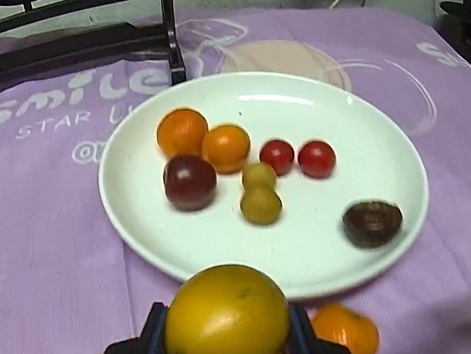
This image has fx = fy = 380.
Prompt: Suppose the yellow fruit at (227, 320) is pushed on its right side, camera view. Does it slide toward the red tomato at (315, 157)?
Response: no

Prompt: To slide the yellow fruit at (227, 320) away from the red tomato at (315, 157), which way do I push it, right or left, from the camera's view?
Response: left

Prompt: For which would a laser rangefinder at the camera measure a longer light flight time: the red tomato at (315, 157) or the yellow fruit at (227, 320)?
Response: the red tomato

